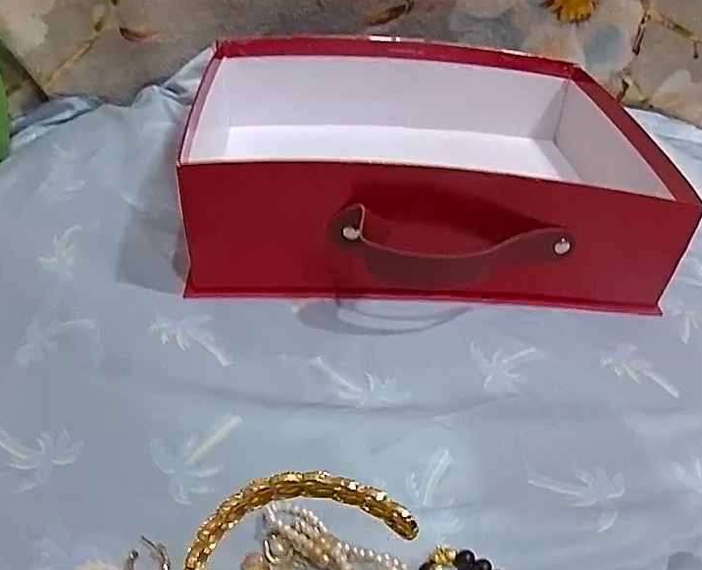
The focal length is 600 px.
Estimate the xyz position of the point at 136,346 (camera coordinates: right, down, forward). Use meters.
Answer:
(-0.118, 0.031, 0.319)

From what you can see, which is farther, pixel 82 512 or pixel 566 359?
pixel 566 359

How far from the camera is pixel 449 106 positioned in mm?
551

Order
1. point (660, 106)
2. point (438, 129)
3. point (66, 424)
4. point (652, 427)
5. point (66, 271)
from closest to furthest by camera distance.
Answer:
1. point (66, 424)
2. point (652, 427)
3. point (66, 271)
4. point (438, 129)
5. point (660, 106)

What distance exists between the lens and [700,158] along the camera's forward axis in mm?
573

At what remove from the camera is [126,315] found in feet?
1.12

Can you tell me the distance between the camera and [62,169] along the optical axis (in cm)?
48.2

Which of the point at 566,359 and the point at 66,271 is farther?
the point at 66,271

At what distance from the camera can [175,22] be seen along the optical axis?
577mm

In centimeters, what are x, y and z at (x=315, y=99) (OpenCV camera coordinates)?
(-3.0, -17.2, 53.8)

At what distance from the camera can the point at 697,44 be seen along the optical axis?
595 mm

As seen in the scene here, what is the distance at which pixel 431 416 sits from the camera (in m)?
0.29

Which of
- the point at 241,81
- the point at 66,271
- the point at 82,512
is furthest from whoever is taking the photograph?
the point at 241,81

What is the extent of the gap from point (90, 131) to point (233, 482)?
1.391 feet

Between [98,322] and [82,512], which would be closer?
[82,512]

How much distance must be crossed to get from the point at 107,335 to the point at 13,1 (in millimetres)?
436

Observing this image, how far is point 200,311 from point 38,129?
0.41 meters

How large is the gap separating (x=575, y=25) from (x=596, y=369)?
1.458ft

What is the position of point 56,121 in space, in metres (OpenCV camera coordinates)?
(-0.320, -0.199, 0.607)

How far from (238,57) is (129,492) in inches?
15.62

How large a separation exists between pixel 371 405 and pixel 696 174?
0.47 m

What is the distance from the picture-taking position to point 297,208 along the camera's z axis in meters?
0.33

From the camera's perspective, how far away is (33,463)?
247 mm
